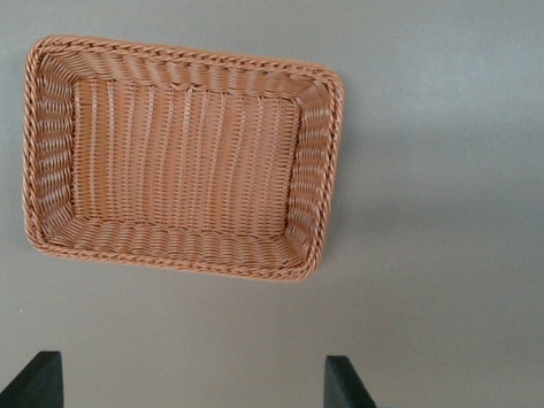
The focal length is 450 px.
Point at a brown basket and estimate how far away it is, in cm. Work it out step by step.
Position in the image: (174, 158)
Edges: (24, 141), (333, 175)
Size in the image = √((333 − 24)² + (175 − 141)²) = 311 px
Actual size ≈ 34.5 cm
Depth = focal length × actual size / size in the image = 450 × 34.5 / 311 = 49.9 cm
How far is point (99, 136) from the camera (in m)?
0.547
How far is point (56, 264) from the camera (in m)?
0.586
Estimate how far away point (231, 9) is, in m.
0.523
